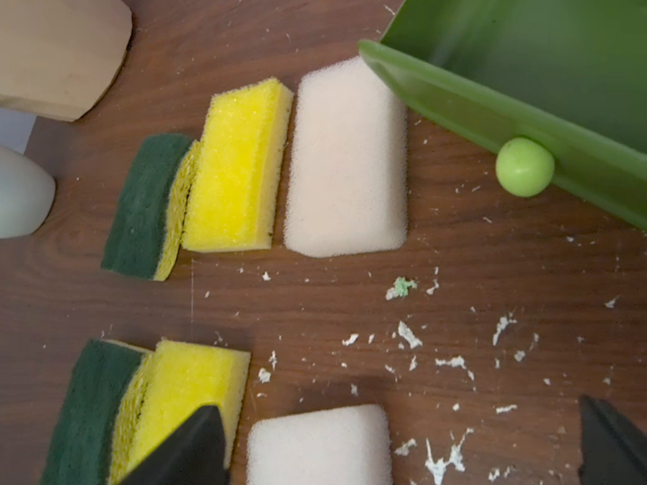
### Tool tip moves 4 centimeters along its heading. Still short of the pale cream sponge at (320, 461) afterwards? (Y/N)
Y.

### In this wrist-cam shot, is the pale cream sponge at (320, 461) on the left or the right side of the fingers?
Left.

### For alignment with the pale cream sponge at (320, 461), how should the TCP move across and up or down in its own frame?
Left 3.1 centimeters, then down 11.2 centimeters.

